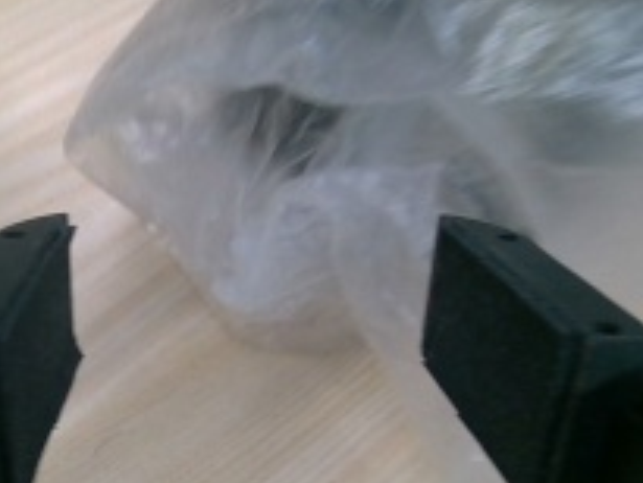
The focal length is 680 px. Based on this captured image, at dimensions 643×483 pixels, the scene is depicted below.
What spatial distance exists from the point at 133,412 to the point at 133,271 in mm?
42

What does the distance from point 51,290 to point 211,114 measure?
0.073 m

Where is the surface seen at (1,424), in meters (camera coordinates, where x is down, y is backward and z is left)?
(0.021, -0.071, 0.036)

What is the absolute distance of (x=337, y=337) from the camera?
0.202 metres

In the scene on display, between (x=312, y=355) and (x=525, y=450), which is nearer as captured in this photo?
(x=525, y=450)

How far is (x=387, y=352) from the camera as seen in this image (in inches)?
8.12

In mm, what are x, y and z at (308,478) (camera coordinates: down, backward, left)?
(65, -187, 4)

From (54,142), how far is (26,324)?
0.145m

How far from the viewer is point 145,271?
0.652 ft

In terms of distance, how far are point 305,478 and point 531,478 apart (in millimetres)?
114

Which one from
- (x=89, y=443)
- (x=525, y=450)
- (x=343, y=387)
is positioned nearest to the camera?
(x=525, y=450)

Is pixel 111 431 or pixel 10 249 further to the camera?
pixel 111 431

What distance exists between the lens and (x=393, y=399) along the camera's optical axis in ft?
0.666

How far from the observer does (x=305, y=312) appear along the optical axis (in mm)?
189

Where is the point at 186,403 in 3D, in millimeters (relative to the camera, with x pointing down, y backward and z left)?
(45, -186, 38)

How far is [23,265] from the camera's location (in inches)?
3.31

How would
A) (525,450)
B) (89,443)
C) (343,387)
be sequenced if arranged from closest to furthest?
(525,450) → (89,443) → (343,387)

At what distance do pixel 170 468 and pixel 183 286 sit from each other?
5.3 centimetres

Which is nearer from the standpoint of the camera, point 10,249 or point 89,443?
point 10,249

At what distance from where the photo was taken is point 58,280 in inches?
3.65

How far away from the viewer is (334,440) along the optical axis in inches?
7.61

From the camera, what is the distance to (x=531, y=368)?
8.4 cm

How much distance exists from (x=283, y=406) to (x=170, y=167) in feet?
0.260
